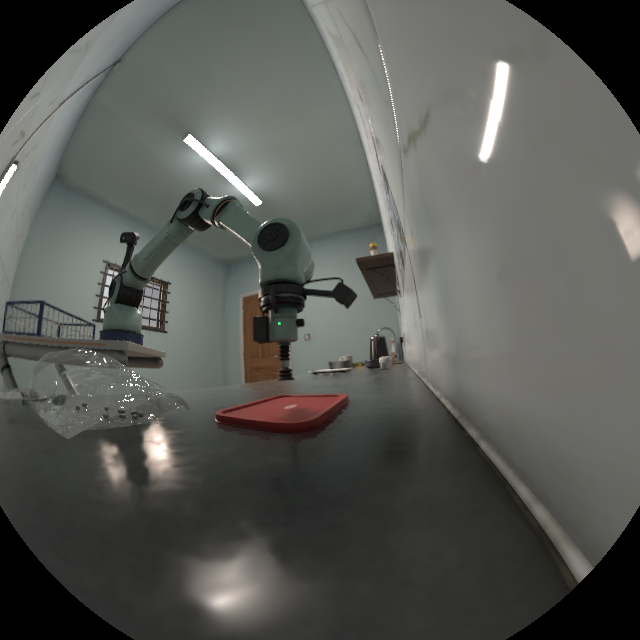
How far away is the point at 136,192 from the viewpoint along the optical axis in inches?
61.20

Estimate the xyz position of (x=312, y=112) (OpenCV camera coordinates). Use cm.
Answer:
(-5.8, -160.0, 119.1)

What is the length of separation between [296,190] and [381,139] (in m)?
2.138

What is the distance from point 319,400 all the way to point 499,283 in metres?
0.301

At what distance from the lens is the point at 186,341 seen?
269.8 cm

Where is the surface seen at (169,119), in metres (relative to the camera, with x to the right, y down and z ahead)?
(-1.176, -1.566, 0.937)

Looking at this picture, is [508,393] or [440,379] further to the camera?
[440,379]

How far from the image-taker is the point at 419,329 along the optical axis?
17.54 inches

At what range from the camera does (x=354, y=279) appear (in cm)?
284.4

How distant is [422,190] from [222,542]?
10.81 inches

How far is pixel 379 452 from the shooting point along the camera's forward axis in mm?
127

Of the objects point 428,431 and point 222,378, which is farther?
point 222,378

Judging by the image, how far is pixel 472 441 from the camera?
10.6 cm

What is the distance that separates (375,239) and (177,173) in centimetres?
252.8

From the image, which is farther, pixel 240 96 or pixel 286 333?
pixel 240 96

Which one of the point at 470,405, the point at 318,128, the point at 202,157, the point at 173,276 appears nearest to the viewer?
the point at 470,405

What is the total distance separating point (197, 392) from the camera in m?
0.478

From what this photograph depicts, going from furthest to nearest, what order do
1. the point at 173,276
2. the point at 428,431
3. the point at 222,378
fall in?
the point at 222,378 → the point at 173,276 → the point at 428,431

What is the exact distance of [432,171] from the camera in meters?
0.125

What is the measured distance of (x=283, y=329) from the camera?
29.0cm

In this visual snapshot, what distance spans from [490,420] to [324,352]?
277.0 centimetres

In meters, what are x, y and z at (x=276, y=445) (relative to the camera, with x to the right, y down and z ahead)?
(-0.034, 0.099, 0.155)

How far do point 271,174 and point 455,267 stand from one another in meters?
2.291
